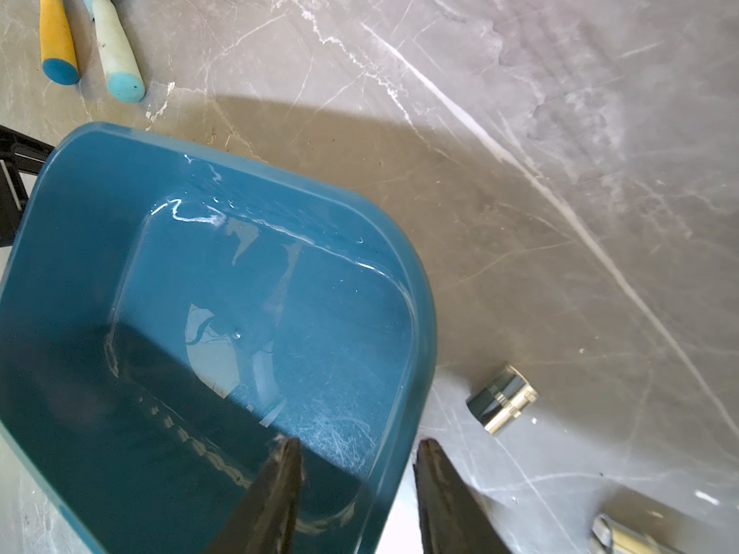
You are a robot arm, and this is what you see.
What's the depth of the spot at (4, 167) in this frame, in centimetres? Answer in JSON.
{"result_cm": 16.3}

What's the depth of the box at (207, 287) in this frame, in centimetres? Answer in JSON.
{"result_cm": 19.9}

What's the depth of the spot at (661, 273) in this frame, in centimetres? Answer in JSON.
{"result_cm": 13.5}

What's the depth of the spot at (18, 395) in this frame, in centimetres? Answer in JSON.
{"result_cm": 16.6}

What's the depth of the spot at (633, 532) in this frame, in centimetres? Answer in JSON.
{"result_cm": 11.9}

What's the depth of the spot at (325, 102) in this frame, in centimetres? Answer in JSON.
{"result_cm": 19.5}

